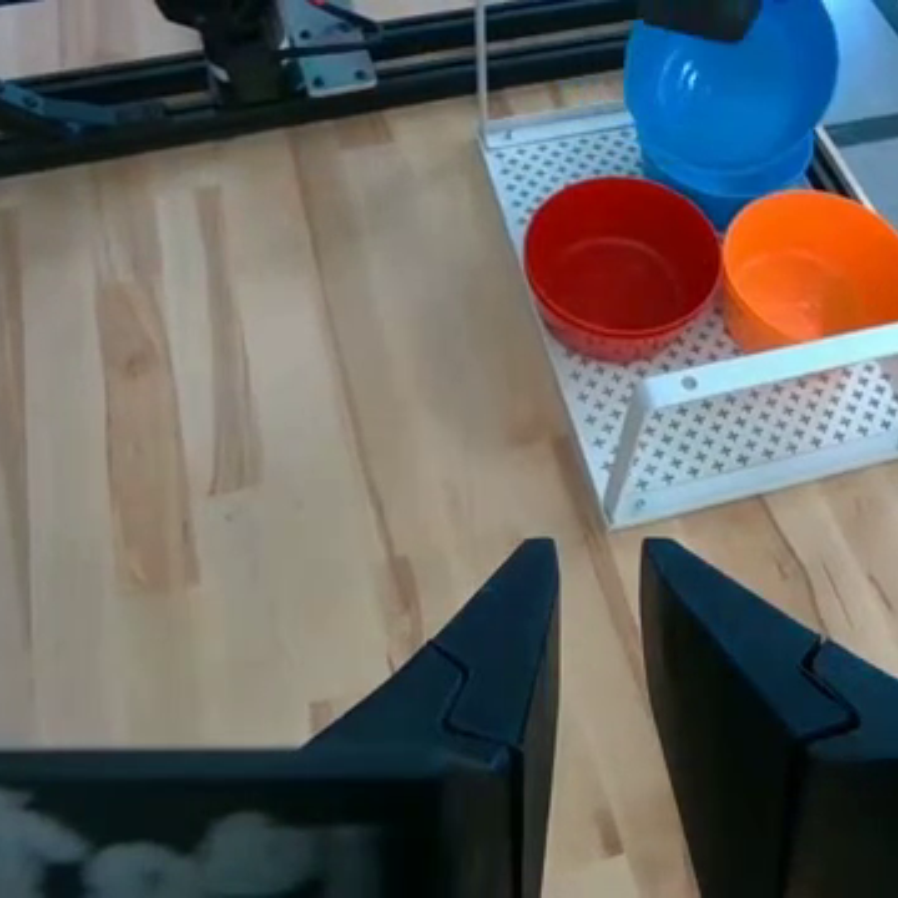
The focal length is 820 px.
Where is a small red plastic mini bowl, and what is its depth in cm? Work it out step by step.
Position in the image: (619, 248)
Edge pixels: (551, 196), (682, 326)
Apparent size = sqrt((682 - 551)**2 + (326 - 196)**2) = 185 px
Physical size ~ 11.5 cm
Depth = focal length * physical size / apparent size = 820 * 11.5 / 185 = 51.0 cm
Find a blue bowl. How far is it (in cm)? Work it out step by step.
Position in the image: (729, 101)
Edge pixels: (630, 110), (834, 74)
Apparent size = sqrt((834 - 630)**2 + (110 - 74)**2) = 207 px
Physical size ~ 12.4 cm
Depth = focal length * physical size / apparent size = 820 * 12.4 / 207 = 49.1 cm
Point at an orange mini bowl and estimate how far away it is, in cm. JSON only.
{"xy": [819, 263], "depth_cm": 53.3}
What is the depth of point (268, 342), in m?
0.51
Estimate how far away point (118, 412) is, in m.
0.48
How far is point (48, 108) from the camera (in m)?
0.53
